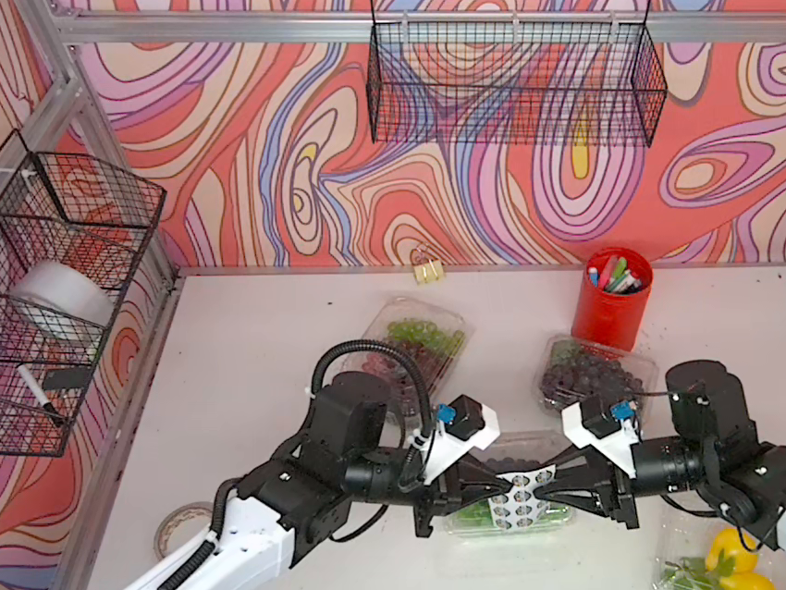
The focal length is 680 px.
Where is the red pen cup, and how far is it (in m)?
(615, 289), 1.059 m
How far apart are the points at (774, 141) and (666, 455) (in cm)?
66.9
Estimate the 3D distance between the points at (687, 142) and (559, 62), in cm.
24.8
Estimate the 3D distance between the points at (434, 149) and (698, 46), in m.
0.415
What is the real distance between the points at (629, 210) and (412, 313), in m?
0.418
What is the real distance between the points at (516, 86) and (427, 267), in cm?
35.2
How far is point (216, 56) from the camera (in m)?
0.960
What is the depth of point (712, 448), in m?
0.621
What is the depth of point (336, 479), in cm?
61.6
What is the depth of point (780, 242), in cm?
123.8
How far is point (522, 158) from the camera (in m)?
1.104
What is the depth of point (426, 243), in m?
1.222
